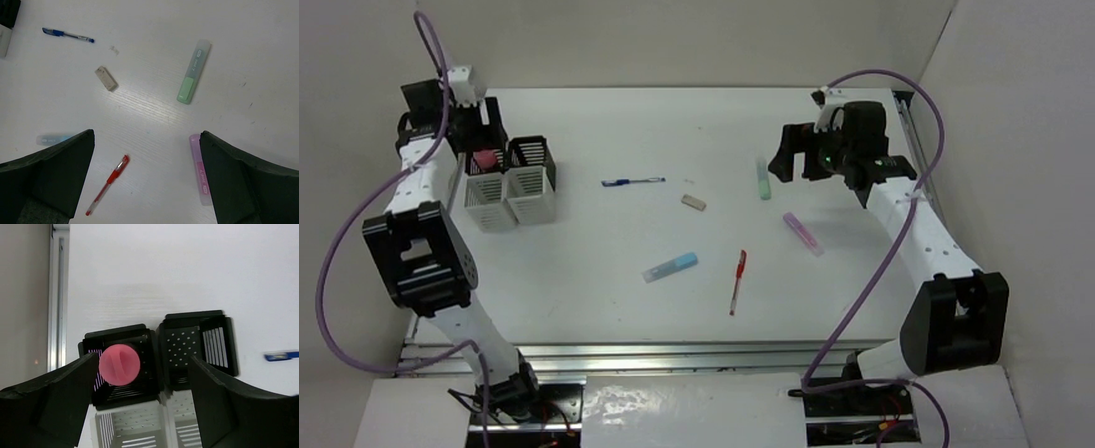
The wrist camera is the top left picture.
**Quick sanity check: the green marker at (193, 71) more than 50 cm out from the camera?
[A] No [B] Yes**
[A]

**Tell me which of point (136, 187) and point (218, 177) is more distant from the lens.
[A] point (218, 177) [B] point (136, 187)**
[B]

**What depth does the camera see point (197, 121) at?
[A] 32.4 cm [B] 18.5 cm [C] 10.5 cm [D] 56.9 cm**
[A]

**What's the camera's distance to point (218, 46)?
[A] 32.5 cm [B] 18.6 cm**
[A]

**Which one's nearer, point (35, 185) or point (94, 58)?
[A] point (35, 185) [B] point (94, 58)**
[A]

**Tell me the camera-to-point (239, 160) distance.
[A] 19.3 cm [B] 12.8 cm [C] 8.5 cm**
[C]

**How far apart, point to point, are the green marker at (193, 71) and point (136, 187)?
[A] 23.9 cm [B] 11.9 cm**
[A]

